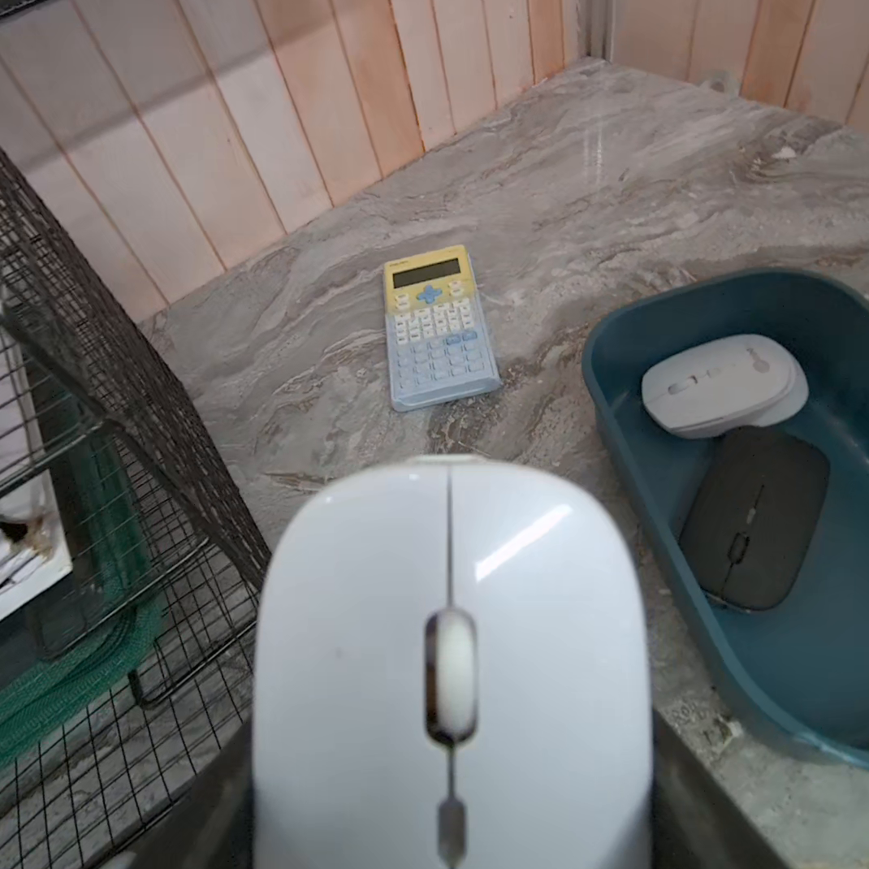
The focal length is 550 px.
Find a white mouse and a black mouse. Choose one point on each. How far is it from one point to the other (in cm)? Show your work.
White mouse: pixel (456, 739), depth ≈ 6.6 cm
Black mouse: pixel (759, 499), depth ≈ 29.7 cm
Difference across the image ≈ 16.7 cm
Depth difference = 29.7 − 6.6 = 23.1 cm
Straight-line distance = √(difference across the image² + depth difference²) = √(16.7² + 23.1²) = 28.5 cm
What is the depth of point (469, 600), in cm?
6.9
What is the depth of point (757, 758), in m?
0.077
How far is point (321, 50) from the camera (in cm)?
53.9
